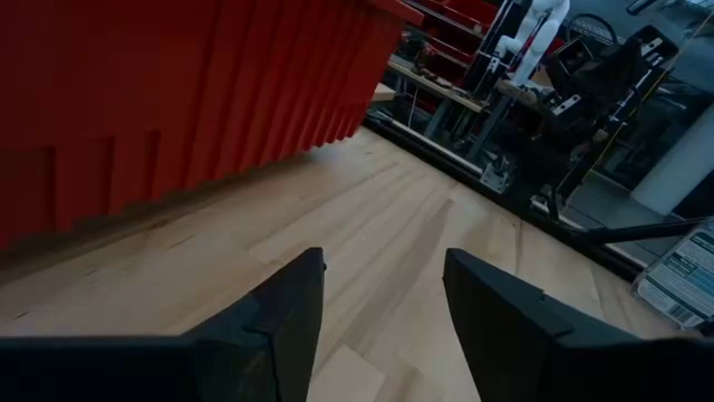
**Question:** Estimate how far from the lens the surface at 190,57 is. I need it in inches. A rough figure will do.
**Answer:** 10 inches

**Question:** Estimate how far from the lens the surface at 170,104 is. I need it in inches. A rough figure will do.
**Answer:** 10 inches

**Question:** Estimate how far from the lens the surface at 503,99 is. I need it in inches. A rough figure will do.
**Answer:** 102 inches

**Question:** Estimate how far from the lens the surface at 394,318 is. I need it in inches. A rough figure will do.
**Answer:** 13 inches

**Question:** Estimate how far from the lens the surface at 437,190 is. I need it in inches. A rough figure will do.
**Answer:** 27 inches

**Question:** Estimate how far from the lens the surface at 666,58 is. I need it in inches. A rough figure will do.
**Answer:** 20 inches

